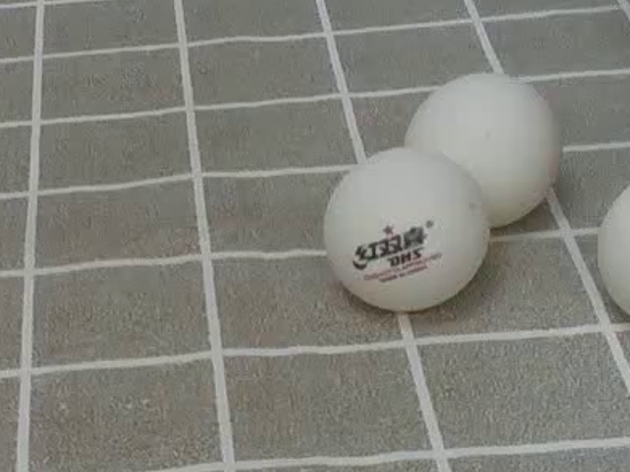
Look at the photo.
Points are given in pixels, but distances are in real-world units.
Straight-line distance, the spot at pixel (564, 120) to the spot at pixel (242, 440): 6.6 in.
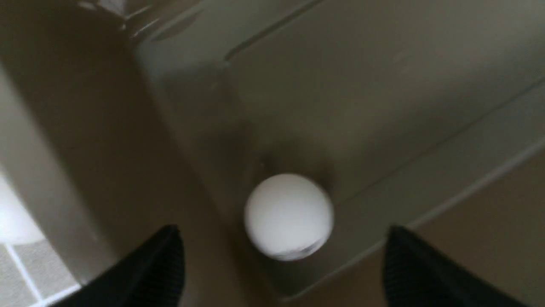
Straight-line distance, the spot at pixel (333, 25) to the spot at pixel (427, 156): 3.5 in.
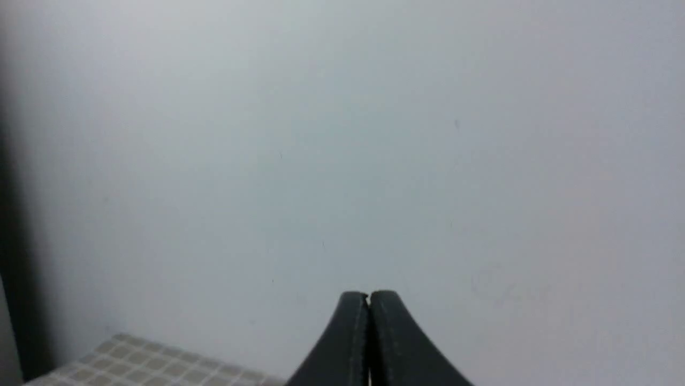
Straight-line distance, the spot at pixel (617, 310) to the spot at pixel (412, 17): 12.7 in.
